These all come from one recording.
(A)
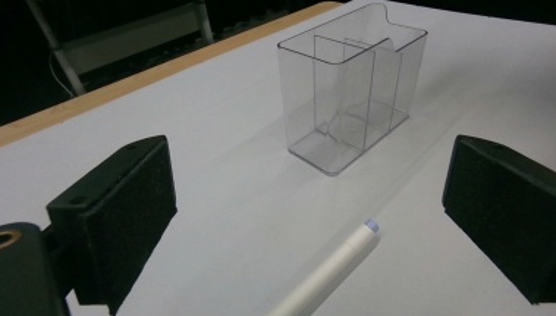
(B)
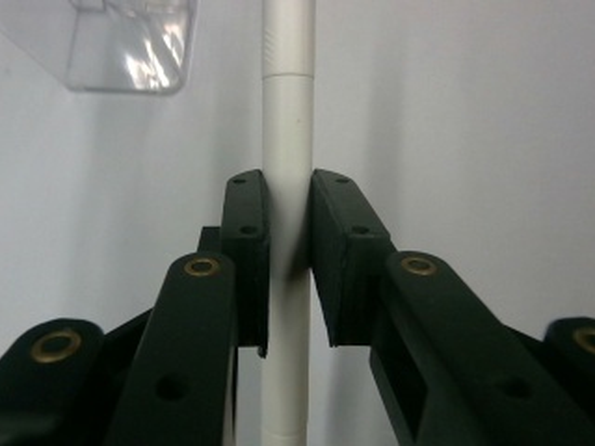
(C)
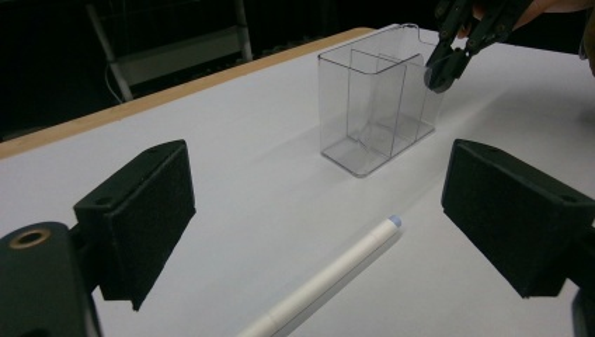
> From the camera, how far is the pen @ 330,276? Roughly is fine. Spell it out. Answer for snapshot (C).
twenty centimetres
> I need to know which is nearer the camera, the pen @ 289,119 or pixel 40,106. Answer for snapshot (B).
the pen @ 289,119
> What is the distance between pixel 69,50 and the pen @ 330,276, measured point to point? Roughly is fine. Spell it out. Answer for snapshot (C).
one hundred ninety-one centimetres
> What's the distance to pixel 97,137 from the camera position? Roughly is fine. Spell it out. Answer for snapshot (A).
thirty-six centimetres
